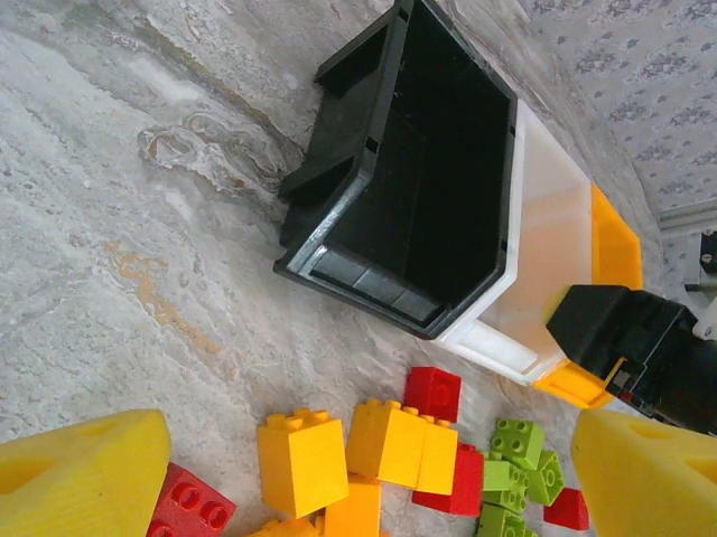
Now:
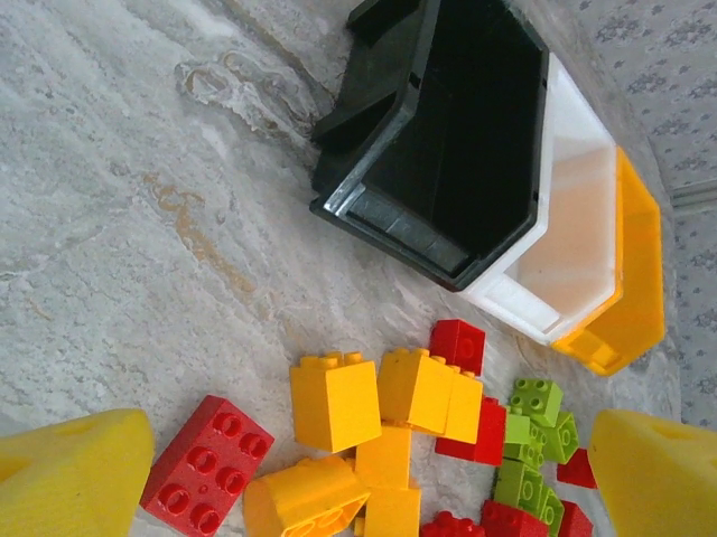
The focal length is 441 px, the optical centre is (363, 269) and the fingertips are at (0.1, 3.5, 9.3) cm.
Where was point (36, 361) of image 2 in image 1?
out of view
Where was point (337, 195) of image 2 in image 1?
[300, 256]
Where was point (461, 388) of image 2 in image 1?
[434, 439]
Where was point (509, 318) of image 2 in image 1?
[485, 361]
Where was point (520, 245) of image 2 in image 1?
[490, 294]
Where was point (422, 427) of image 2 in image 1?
[394, 483]
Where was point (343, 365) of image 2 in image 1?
[308, 426]
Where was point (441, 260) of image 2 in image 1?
[411, 310]
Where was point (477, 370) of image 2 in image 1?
[453, 418]
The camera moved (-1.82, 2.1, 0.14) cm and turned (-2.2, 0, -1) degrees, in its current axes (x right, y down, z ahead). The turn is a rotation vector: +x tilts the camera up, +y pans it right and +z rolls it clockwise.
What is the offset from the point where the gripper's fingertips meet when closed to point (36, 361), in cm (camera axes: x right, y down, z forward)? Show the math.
Same point in image 1: out of view, so can't triangulate
Depth by eye ≈ 15.8 cm
Right of the camera ≈ -11.9 cm
Down from the camera ≈ 3.4 cm
From the fingertips = (right, down, depth) − fingertips = (-11.9, 3.4, 15.8) − (0.1, 3.5, 9.3) = (-12.0, -0.1, 6.5) cm
Between the fingers? no
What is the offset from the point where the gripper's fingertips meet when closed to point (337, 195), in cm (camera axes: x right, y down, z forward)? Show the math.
Same point in image 1: (300, 256)
Lens distortion: small
With the camera's turn undone = (300, 256) rotated by (2.2, 0, 1) degrees = (300, 238)
Shift in y = 238 − 195 = 43 px
Pixels from centre = 238 − 269 = -31 px
Depth = (focal length × move down − pixels from centre × move ahead) / shift = (441 × 2.1 − (-31) × 0.14) / 43 = (926.1 − (-4.34)) / 43 = 930.44 / 43 = 21.6 cm
Right of the camera = (x − centre x) × depth / focal length = (337 − 363) × 21.6 / 441 = -1.3 cm
Down from the camera = (y − centre y) × depth / focal length = (195 − 269) × 21.6 / 441 = -3.6 cm
From the fingertips = (right, down, depth) − fingertips = (-1.3, -3.6, 21.6) − (0.1, 3.5, 9.3) = (-1.4, -7.1, 12.3) cm
Between the fingers? no
